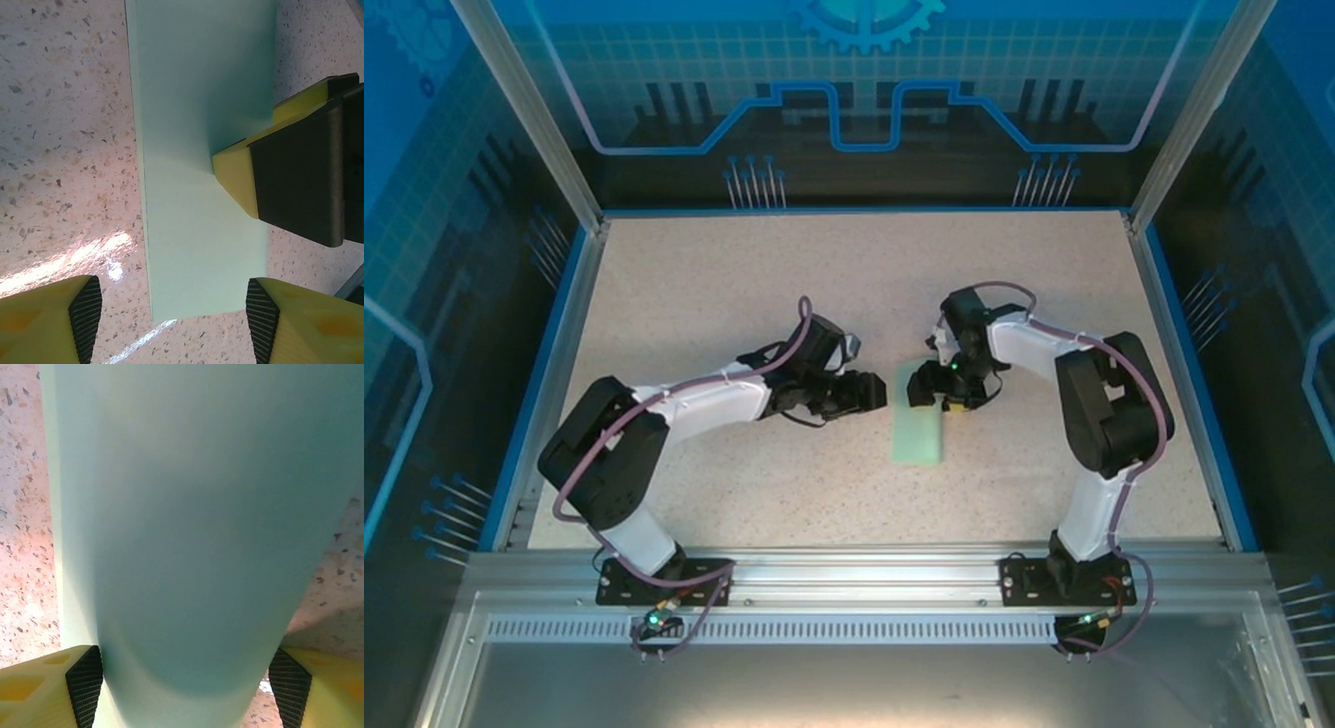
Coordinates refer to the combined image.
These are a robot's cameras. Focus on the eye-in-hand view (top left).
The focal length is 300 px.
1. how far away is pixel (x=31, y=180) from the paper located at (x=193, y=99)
Approximately 0.097 m.
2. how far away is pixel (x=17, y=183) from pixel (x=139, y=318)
Approximately 0.107 m.
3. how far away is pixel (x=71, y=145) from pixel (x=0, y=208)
Approximately 0.040 m.
